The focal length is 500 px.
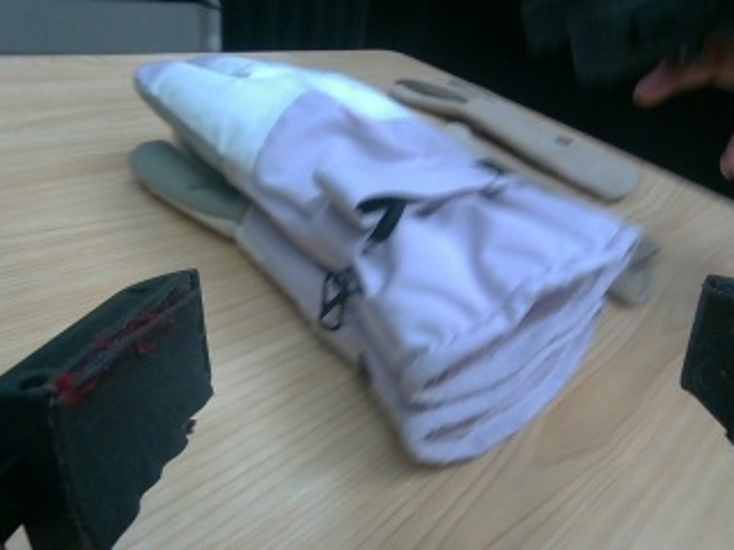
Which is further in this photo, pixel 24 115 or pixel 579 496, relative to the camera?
pixel 24 115

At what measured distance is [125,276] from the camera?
221mm

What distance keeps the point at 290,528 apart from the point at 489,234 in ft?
0.354

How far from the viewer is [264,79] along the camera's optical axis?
232 millimetres

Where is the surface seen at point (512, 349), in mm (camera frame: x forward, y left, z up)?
(163, -49, -25)

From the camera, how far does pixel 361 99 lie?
0.809 ft

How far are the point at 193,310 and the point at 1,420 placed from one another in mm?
31

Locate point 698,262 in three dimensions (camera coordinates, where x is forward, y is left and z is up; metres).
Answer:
(0.314, -0.219, 0.008)

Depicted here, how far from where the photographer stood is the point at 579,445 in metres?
0.183

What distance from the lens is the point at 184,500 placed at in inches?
5.81

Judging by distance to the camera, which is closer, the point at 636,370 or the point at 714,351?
the point at 714,351

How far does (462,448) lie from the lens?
0.166 metres

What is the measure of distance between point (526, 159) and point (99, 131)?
312 millimetres

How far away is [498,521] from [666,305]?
179 mm

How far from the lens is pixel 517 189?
0.618ft

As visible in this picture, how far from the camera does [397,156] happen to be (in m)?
0.193

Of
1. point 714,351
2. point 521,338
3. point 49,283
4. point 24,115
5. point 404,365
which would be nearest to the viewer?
point 714,351

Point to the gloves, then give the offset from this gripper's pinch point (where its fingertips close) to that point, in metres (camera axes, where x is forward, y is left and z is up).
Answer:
(407, 255), offset (0.042, 0.004, 0.014)
